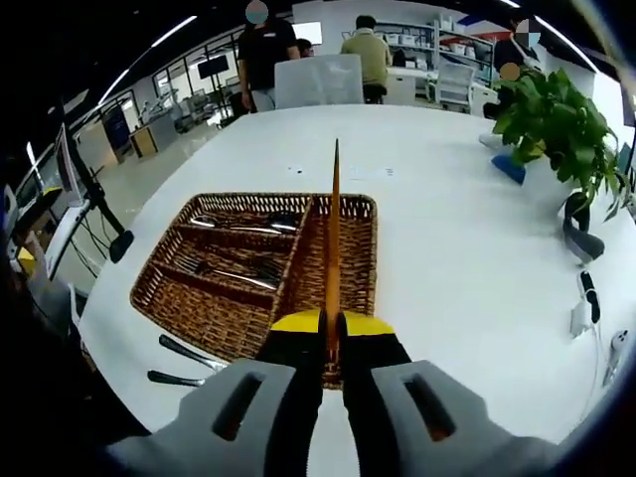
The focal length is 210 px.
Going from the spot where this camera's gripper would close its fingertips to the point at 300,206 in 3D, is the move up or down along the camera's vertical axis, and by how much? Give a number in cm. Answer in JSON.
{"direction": "up", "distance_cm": 8.1}

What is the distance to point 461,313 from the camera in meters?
0.211

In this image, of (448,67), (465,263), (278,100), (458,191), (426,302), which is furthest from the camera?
(448,67)

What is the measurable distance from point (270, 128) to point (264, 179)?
37.0cm

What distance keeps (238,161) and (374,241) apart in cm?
48.0

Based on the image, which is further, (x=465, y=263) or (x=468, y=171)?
(x=468, y=171)

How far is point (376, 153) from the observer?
0.501 m

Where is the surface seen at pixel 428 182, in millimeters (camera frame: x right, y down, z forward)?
(209, -82, 402)

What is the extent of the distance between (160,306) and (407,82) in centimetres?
297.4

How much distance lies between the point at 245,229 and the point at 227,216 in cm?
6.5

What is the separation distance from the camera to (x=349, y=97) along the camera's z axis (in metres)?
0.893

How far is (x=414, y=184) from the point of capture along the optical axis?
39.9 cm

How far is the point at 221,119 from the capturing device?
3839 millimetres

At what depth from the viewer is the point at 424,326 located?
0.690 ft

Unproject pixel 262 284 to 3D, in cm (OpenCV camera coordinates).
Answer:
(-9.0, 8.6, 26.7)

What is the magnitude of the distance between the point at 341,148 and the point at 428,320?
45.7cm

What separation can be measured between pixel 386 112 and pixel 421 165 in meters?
0.430

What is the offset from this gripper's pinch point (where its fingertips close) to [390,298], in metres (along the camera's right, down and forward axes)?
(0.065, 0.041, 0.116)

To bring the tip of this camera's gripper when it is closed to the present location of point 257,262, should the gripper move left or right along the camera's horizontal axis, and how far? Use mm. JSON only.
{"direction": "left", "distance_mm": 115}

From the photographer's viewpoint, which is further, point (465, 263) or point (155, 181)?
point (155, 181)

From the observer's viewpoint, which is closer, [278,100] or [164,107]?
[278,100]

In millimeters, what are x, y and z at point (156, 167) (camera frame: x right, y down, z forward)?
(-3231, -1016, 2866)

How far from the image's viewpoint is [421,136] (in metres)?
0.565

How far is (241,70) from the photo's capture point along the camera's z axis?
1144 mm

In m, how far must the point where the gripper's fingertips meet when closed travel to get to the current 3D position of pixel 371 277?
0.091

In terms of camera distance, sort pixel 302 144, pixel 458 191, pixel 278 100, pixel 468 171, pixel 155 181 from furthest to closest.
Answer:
1. pixel 155 181
2. pixel 278 100
3. pixel 302 144
4. pixel 468 171
5. pixel 458 191

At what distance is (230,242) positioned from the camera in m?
0.310
